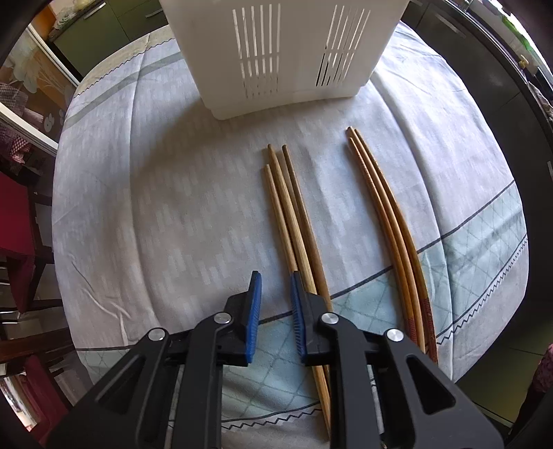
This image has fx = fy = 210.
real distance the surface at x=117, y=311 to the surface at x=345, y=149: 226 mm.
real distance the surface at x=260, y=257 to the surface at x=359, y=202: 79 mm.
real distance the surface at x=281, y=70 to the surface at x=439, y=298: 213 mm.
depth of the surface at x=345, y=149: 150 mm.
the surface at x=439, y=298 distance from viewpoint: 133 mm.
